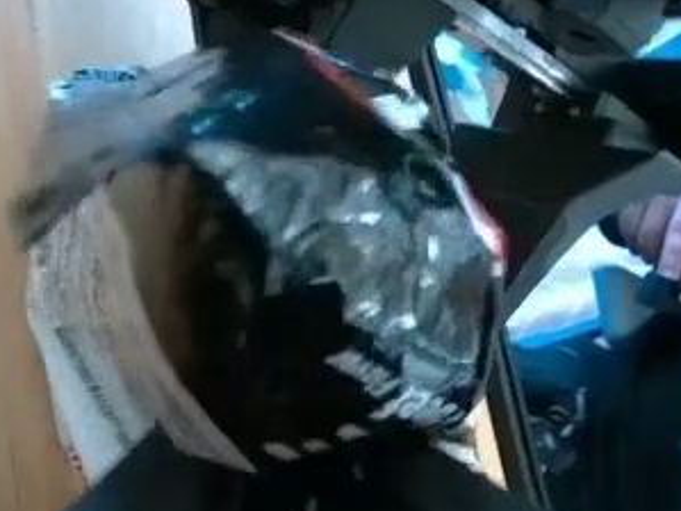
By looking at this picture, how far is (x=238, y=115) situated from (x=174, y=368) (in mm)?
29

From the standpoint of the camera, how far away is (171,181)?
0.076 meters

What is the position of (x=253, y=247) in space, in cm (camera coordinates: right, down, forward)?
(-0.9, -0.1, 7.5)

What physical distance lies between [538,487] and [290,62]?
23.7cm

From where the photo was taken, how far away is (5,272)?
0.110 meters

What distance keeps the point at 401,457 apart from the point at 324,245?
1.00 inches

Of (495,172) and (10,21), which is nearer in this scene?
(10,21)

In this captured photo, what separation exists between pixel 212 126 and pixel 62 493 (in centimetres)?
6.6

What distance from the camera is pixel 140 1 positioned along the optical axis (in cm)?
16.1

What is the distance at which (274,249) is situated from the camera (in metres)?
0.075

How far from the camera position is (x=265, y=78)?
8.7 cm

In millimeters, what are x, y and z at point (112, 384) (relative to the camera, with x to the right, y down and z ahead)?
(-29, 16, 89)

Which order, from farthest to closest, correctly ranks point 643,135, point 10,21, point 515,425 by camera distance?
point 515,425, point 643,135, point 10,21

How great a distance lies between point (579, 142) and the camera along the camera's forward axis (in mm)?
205

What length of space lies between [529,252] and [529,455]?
4.74 inches

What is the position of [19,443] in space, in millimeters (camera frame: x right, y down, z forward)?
(-49, 29, 104)

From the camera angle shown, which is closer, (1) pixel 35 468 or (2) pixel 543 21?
(1) pixel 35 468

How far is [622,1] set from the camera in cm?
17.5

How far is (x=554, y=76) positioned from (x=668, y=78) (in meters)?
0.031

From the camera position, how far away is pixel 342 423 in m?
0.078

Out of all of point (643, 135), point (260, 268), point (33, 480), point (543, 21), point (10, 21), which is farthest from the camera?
point (643, 135)

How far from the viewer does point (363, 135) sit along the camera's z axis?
8.3cm

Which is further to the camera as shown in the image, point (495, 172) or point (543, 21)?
point (495, 172)
